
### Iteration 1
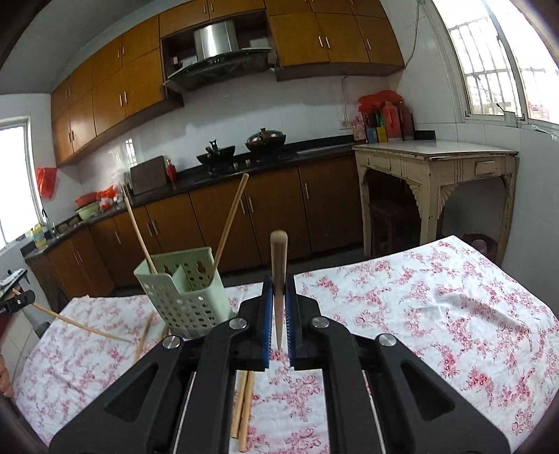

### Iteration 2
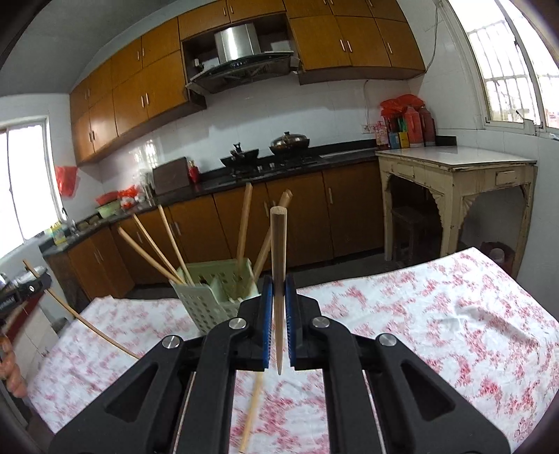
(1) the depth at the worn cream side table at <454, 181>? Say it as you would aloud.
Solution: Fifty-five centimetres.
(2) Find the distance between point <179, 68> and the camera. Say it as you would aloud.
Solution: One hundred twenty-four centimetres.
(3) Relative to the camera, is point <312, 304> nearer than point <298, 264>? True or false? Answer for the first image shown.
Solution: True.
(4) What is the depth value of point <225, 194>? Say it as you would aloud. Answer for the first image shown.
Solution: One hundred thirty-seven centimetres.
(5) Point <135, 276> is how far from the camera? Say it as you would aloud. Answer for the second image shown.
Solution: One hundred seventy-two centimetres.
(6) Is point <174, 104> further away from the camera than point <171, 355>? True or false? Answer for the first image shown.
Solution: True.
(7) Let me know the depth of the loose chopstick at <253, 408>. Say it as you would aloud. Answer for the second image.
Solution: Twenty-one centimetres.
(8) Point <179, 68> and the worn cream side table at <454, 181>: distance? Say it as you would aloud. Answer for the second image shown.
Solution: One hundred ninety-one centimetres.
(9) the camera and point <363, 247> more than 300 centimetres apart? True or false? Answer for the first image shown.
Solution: False.
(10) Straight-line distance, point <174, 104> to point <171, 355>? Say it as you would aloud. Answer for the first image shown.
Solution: One hundred ninety-seven centimetres.
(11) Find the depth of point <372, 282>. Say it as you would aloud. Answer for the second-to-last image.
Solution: Thirty-seven centimetres.
